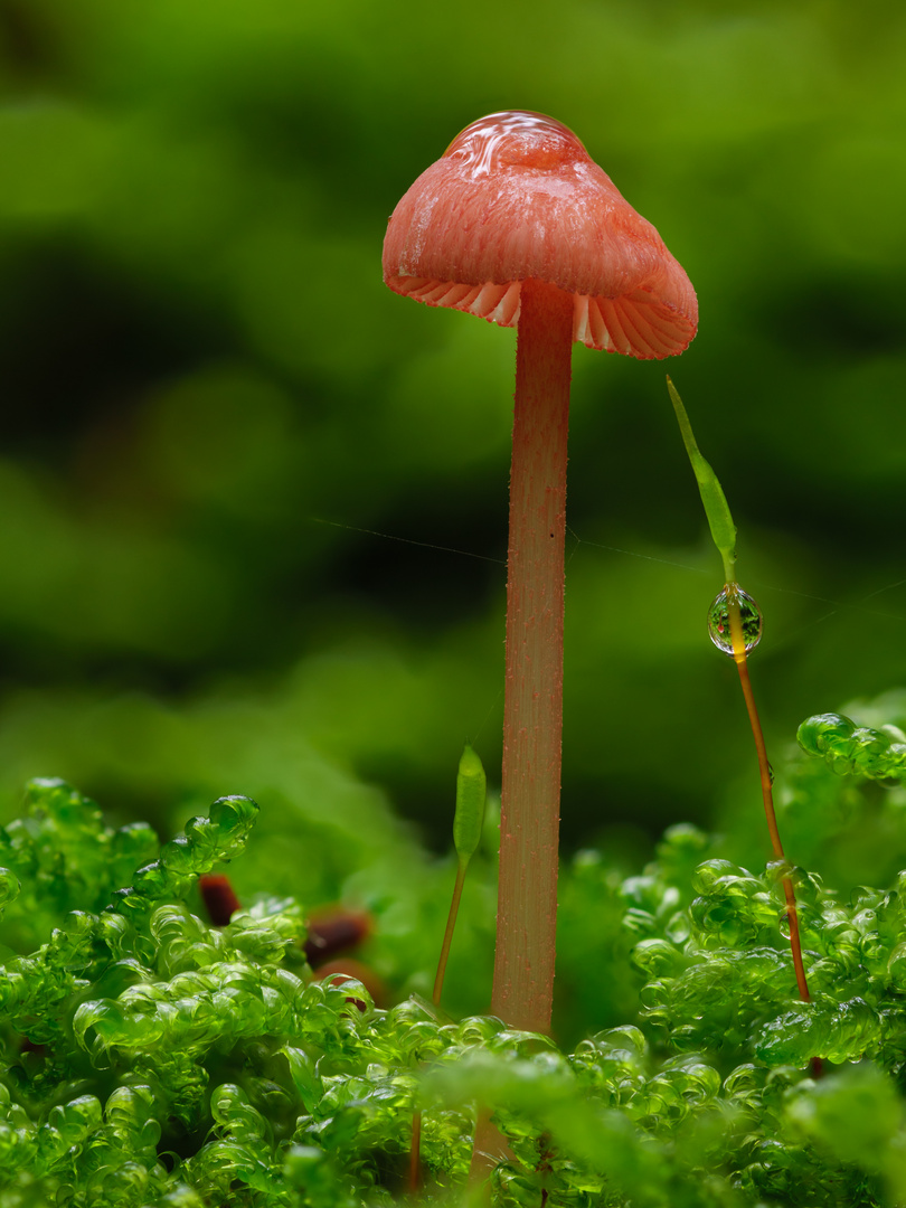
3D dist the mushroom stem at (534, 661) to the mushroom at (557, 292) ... 1.0 cm.
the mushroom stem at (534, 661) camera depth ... 4.2 cm.
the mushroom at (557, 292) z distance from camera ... 4.2 cm.
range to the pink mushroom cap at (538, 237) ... 3.8 cm.
